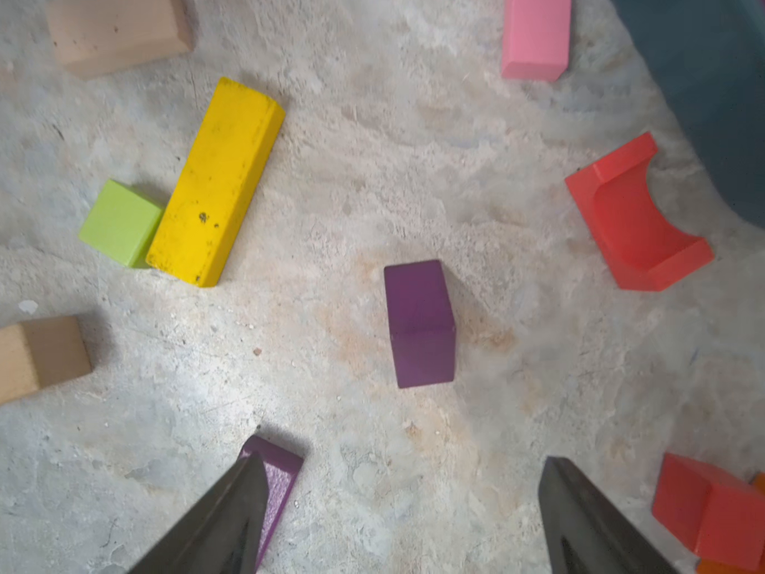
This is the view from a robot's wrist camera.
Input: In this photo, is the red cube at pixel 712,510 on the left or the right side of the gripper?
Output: right
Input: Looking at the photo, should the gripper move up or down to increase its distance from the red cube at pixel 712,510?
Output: up
